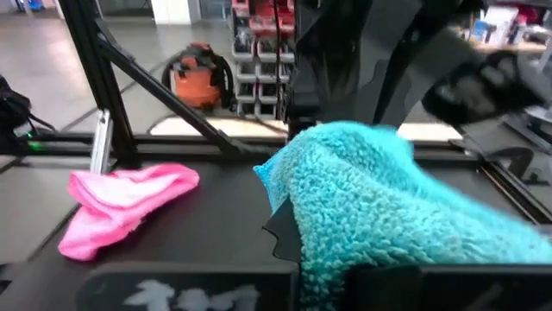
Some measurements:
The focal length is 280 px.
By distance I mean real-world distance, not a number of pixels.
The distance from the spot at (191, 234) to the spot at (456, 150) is 535 mm.
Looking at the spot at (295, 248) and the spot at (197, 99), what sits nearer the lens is the spot at (295, 248).
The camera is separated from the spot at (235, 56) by 2040 mm.
